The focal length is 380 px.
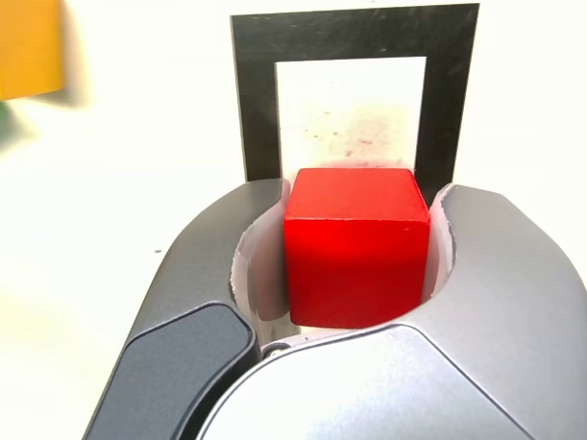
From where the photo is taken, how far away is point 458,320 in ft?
0.205

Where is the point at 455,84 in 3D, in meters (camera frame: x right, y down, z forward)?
(0.068, -0.057, 0.157)

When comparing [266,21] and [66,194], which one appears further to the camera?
[66,194]

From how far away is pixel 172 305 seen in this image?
0.248ft

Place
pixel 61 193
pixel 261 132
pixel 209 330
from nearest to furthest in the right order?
pixel 209 330
pixel 261 132
pixel 61 193

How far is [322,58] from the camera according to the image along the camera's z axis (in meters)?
0.155

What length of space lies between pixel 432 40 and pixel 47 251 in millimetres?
222

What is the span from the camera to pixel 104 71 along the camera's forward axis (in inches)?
6.41

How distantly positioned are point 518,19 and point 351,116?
2.87 inches

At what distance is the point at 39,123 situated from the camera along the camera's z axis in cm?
17.5

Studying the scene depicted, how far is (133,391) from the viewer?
6.1 centimetres

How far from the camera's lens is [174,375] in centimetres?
6.3

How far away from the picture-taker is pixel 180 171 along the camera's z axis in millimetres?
182

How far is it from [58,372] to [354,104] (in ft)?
0.851

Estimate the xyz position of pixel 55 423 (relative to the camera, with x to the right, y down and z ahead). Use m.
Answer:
(-0.179, 0.153, 0.279)

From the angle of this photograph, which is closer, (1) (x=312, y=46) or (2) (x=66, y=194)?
(1) (x=312, y=46)

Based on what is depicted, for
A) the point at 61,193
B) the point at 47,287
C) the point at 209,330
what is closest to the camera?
the point at 209,330

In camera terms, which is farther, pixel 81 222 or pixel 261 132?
pixel 81 222

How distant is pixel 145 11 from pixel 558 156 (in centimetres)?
18.9

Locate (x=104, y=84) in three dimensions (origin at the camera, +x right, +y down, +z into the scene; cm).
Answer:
(-8.5, -6.1, 16.5)

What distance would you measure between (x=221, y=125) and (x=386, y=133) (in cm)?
7.5

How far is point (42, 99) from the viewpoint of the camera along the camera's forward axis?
170 mm

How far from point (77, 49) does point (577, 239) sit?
0.250m
